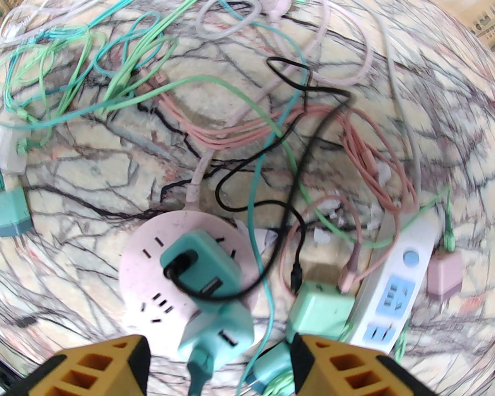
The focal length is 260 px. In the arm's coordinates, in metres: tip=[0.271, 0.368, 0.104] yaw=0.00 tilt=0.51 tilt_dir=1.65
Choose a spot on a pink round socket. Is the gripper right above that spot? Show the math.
Pink round socket: pixel (143, 270)
Going straight down, the gripper lands at: (231, 291)
Error right in the image ≈ -0.062 m
Error up in the image ≈ 0.003 m
Image right, in the arm's axes = (cos(yaw), sin(yaw)) = (cos(0.00), sin(0.00)) = (1.000, 0.000)
Image up, in the arm's axes = (-sin(yaw), cos(yaw)) = (0.000, 1.000)
Move = error right × image right + error up × image up = -0.062 × (1.000, 0.000) + 0.003 × (0.000, 1.000) = (-0.062, 0.003) m
New position = tip + move = (0.271, 0.368) + (-0.062, 0.003) = (0.209, 0.371) m
Length of the move = √((-0.062)² + 0.003²) = 0.062 m
Lined up (within 0.02 m)? 0.062 ≥ 0.02, so no
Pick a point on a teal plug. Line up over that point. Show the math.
Teal plug: pixel (200, 259)
Going straight down, the gripper lands at: (231, 291)
Error right in the image ≈ -0.017 m
Error up in the image ≈ 0.018 m
Image right, in the arm's axes = (cos(yaw), sin(yaw)) = (cos(0.00), sin(0.00)) = (1.000, 0.000)
Image up, in the arm's axes = (-sin(yaw), cos(yaw)) = (0.000, 1.000)
Move = error right × image right + error up × image up = -0.017 × (1.000, 0.000) + 0.018 × (0.000, 1.000) = (-0.017, 0.018) m
New position = tip + move = (0.271, 0.368) + (-0.017, 0.018) = (0.254, 0.386) m
Length of the move = √((-0.017)² + 0.018²) = 0.025 m
Lined up already (within 0.02 m)? 0.025 ≥ 0.02, so no
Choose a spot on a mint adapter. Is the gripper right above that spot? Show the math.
Mint adapter: pixel (321, 313)
Going straight down, the gripper lands at: (231, 291)
Error right in the image ≈ 0.063 m
Error up in the image ≈ -0.028 m
Image right, in the arm's axes = (cos(yaw), sin(yaw)) = (cos(0.00), sin(0.00)) = (1.000, 0.000)
Image up, in the arm's axes = (-sin(yaw), cos(yaw)) = (0.000, 1.000)
Move = error right × image right + error up × image up = 0.063 × (1.000, 0.000) + (-0.028) × (0.000, 1.000) = (0.063, -0.028) m
New position = tip + move = (0.271, 0.368) + (0.063, -0.028) = (0.334, 0.340) m
Length of the move = √(0.063² + (-0.028)²) = 0.069 m
Lined up (within 0.02 m)? 0.069 ≥ 0.02, so no
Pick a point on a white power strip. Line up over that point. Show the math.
White power strip: pixel (402, 282)
Going straight down, the gripper lands at: (231, 291)
Error right in the image ≈ 0.136 m
Error up in the image ≈ -0.014 m (measured in the arm's xy plane; from this camera angle, the point appears above the landing spot)
Image right, in the arm's axes = (cos(yaw), sin(yaw)) = (cos(0.00), sin(0.00)) = (1.000, 0.000)
Image up, in the arm's axes = (-sin(yaw), cos(yaw)) = (0.000, 1.000)
Move = error right × image right + error up × image up = 0.136 × (1.000, 0.000) + (-0.014) × (0.000, 1.000) = (0.136, -0.014) m
New position = tip + move = (0.271, 0.368) + (0.136, -0.014) = (0.407, 0.354) m
Length of the move = √(0.136² + (-0.014)²) = 0.137 m
Lined up already (within 0.02 m)? 0.137 ≥ 0.02, so no
